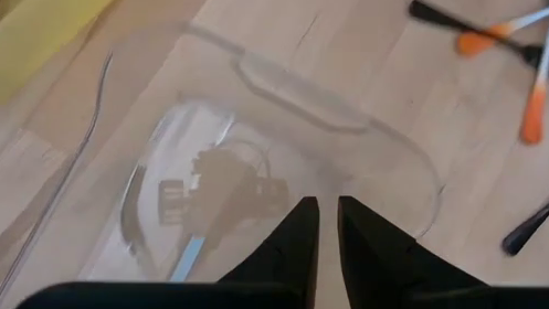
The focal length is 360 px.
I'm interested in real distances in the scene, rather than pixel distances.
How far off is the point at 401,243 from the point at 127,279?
8.99 inches

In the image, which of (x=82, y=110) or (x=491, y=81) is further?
(x=491, y=81)

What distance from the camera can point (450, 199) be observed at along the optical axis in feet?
0.959

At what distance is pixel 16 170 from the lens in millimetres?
241

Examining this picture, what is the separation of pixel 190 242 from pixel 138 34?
15.1 centimetres

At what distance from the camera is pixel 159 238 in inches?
10.00

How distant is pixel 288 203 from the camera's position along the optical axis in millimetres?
270

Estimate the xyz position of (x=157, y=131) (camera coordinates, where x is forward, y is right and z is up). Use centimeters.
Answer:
(25.6, -8.2, 1.6)

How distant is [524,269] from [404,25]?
237 millimetres

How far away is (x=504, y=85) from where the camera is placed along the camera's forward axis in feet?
0.997

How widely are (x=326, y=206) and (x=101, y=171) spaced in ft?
0.533

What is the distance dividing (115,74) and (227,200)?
0.117m

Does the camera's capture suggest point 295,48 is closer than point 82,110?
No

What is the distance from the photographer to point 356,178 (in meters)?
0.279

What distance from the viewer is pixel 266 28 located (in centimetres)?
27.0

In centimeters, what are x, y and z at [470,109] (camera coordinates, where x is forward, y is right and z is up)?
(29.7, 16.8, 3.9)

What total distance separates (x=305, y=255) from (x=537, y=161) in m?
0.333

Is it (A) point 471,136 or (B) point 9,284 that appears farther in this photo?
(A) point 471,136

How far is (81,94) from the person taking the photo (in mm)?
248

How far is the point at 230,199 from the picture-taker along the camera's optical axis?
0.861 feet

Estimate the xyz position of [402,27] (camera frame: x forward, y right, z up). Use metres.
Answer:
(0.289, 0.106, 0.106)
